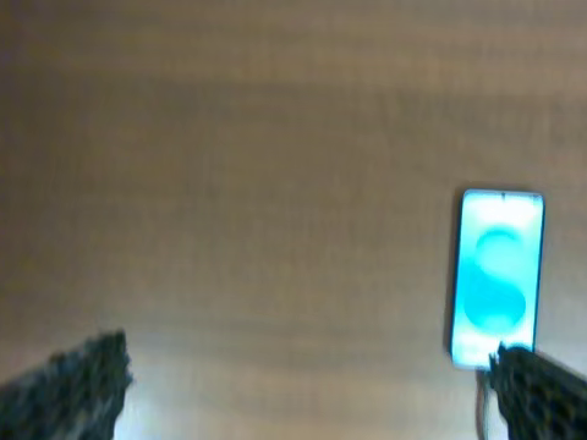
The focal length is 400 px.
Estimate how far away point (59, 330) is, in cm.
39.1
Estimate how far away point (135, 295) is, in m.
0.387
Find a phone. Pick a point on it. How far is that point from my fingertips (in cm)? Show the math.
Where the fingertips would meet: at (315, 362), depth ~ 9.5 cm
Phone: at (502, 214), depth ~ 36.0 cm
Forward = object depth - fingertip depth = 36.0 - 9.5 = 26.5 cm
Right of the fingertips ~ 16.7 cm
Down from the fingertips ~ -4.0 cm
Straight-line distance = sqrt(forward**2 + right**2 + down**2) = sqrt(26.5**2 + 16.7**2 + (-4.0)**2) = 31.6 cm
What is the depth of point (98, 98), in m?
0.386
